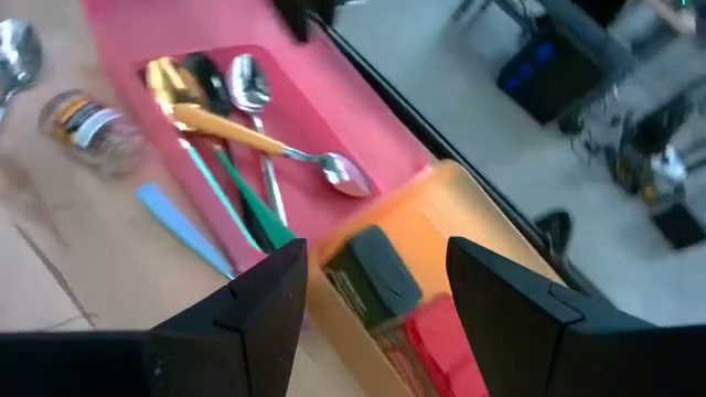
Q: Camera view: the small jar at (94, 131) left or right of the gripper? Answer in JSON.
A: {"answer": "left"}
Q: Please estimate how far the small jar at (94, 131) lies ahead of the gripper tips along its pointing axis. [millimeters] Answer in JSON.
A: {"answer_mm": 143}
